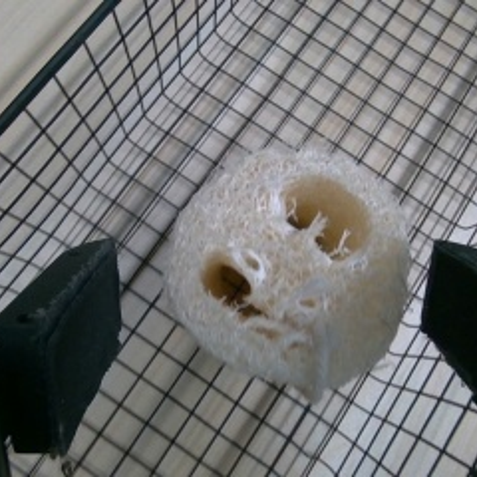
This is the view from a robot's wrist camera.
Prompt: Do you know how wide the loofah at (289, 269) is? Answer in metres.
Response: 0.059 metres.

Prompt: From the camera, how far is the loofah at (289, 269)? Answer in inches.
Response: 4.0 inches.

